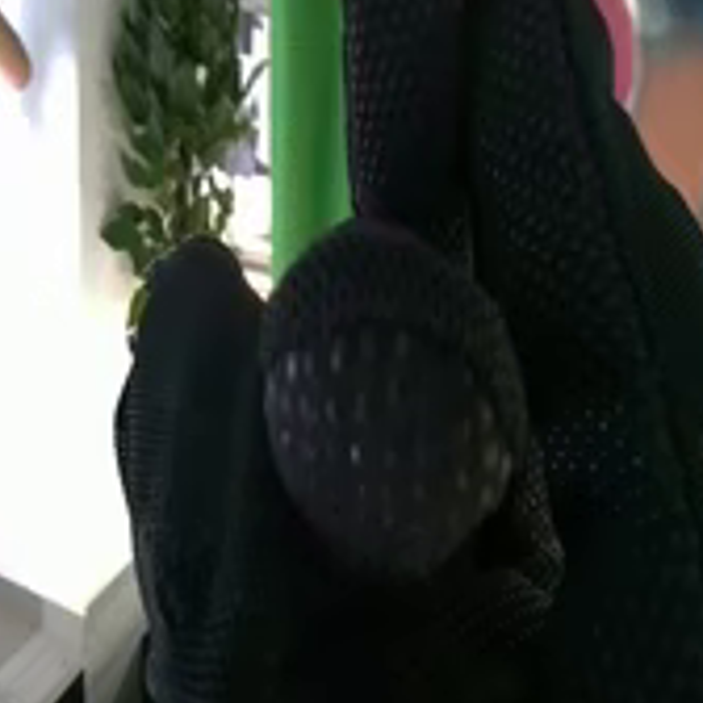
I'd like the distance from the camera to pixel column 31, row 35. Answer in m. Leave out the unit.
2.10
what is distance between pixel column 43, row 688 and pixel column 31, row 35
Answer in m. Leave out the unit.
1.64
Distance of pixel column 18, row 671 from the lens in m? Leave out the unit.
2.22
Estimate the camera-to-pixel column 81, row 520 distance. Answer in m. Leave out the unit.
2.32
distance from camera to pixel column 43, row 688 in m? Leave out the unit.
2.18
